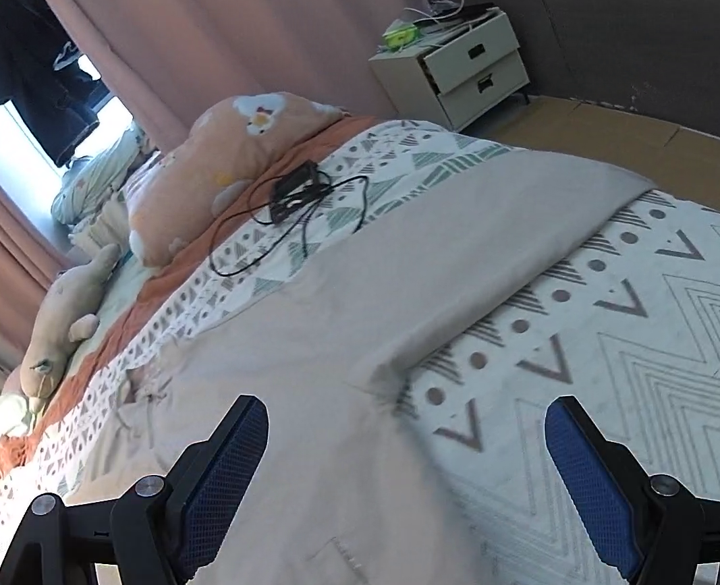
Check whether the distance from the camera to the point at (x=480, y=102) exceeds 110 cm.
Yep.
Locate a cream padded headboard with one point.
I don't see a cream padded headboard.
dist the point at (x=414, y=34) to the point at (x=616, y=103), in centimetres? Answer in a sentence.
The point at (x=414, y=34) and the point at (x=616, y=103) are 80 cm apart.
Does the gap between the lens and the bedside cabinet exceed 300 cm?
Nope.
